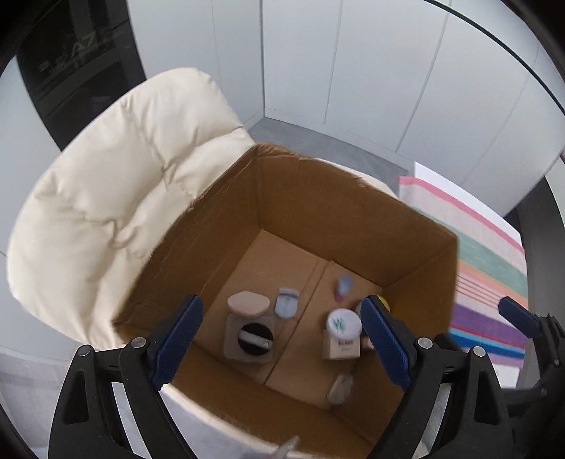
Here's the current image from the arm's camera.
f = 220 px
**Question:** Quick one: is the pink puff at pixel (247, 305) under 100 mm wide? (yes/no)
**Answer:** yes

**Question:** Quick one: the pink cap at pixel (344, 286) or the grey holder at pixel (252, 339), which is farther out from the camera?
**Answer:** the pink cap

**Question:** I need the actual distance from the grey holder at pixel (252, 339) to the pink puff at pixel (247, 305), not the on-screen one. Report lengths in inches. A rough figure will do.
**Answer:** 2 in

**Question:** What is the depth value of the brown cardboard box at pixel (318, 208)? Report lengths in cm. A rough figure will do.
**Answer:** 31 cm

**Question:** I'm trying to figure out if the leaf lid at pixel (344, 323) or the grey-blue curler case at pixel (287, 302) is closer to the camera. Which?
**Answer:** the leaf lid

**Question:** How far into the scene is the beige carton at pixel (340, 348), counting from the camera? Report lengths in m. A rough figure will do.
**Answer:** 0.30 m

